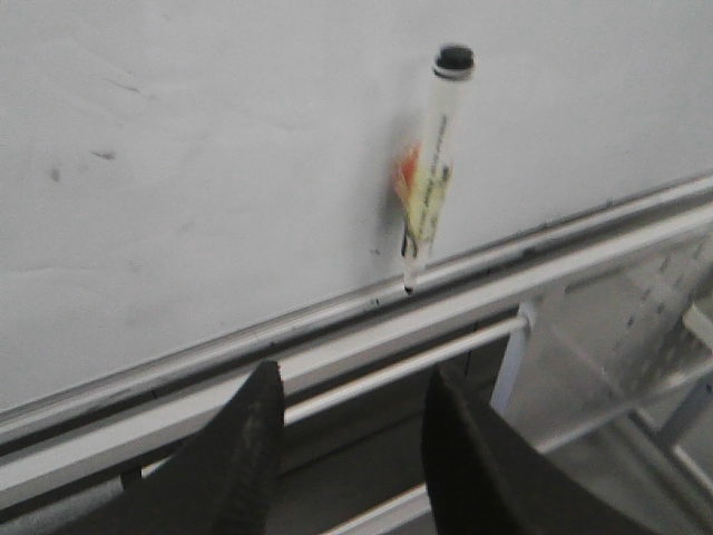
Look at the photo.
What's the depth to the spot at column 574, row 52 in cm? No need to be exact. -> 26 cm
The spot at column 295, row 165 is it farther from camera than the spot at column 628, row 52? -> no
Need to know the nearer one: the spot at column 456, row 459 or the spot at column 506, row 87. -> the spot at column 456, row 459
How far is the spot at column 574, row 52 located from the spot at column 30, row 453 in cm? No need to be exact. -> 34 cm
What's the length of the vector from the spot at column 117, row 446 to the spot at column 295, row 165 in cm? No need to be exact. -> 19 cm
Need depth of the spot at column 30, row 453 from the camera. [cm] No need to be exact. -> 29 cm
